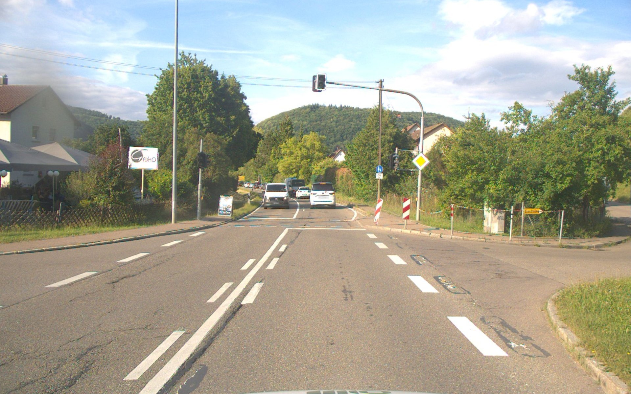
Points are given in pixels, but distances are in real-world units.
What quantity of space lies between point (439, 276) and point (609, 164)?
48.1 ft

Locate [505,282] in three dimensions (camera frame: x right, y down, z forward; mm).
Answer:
(3175, 1456, 9090)

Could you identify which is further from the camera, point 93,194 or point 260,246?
point 93,194

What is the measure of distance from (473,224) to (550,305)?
56.6 feet

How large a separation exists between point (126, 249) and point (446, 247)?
8734 mm

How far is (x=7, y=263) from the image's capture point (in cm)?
1173

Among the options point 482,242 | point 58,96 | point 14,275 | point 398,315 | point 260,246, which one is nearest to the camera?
point 398,315

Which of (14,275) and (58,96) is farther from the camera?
(58,96)

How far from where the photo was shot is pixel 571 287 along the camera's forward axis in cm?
828

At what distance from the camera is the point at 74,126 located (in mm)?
49682

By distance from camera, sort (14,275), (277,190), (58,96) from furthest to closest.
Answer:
(58,96)
(277,190)
(14,275)

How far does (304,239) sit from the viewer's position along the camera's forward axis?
1638 centimetres

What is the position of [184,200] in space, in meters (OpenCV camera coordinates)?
(-8.31, 0.42, 32.49)

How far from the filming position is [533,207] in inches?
785

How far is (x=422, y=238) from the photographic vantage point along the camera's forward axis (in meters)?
17.5

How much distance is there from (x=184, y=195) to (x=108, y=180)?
36.4 feet

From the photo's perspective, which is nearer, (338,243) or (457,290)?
(457,290)

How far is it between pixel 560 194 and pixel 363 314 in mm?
16176

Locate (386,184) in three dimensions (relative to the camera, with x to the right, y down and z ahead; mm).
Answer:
(5863, -783, 46819)

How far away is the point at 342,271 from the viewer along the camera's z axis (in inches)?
389

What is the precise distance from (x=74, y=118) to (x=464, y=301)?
4965 cm

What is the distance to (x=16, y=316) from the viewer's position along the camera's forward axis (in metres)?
6.57

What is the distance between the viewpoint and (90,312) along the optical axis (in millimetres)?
6847
